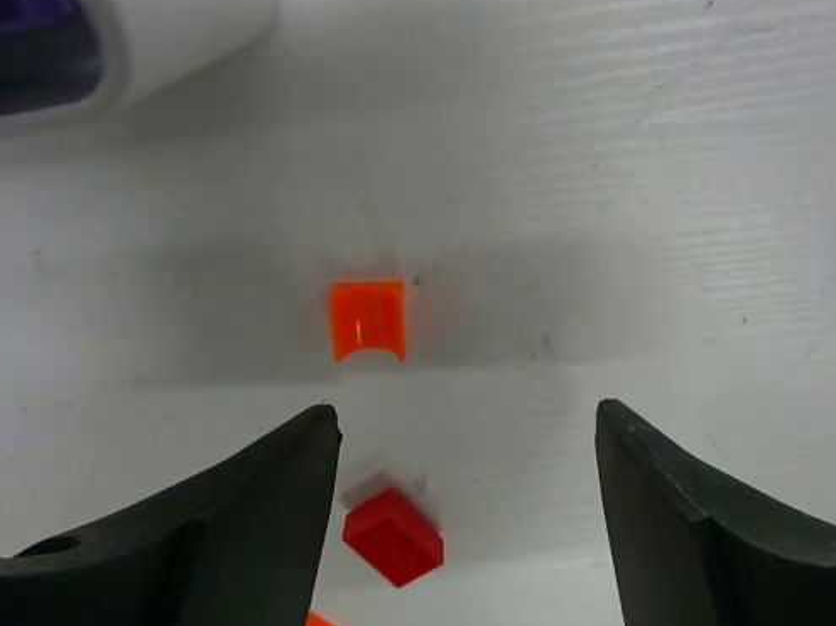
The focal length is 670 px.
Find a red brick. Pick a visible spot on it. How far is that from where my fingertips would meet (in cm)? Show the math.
Where the fingertips would meet: at (466, 416), depth ≈ 14.9 cm
Red brick: at (394, 535), depth ≈ 17.4 cm
Ahead = object depth - fingertip depth = 17.4 - 14.9 = 2.5 cm
Right of the fingertips ≈ -2.0 cm
Down from the fingertips ≈ 3.4 cm
Straight-line distance = √(ahead² + right² + down²) = √(2.5² + (-2.0)² + 3.4²) = 4.7 cm
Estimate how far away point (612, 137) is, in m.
0.138
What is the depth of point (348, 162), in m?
0.137
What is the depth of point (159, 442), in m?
0.167
